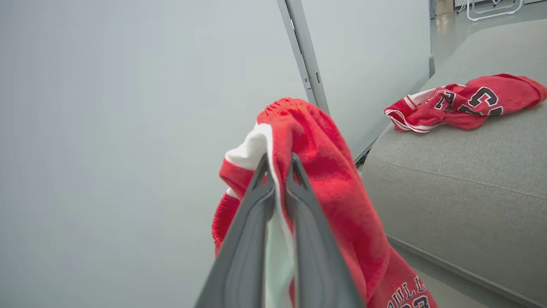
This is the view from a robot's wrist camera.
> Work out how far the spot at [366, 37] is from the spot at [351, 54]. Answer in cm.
10.2 centimetres
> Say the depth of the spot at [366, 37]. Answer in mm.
757 millimetres
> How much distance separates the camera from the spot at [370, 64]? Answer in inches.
31.6 inches
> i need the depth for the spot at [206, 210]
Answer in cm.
50.7 centimetres
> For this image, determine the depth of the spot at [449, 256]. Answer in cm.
40.8 centimetres
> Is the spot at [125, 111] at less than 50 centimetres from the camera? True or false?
true
